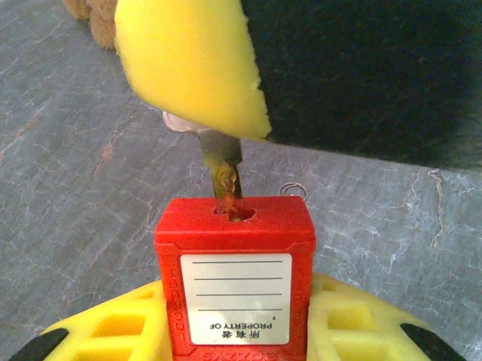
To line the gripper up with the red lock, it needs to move 0.1 cm left.
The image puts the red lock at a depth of 7.0 cm.
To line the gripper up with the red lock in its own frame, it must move 2.1 cm up.
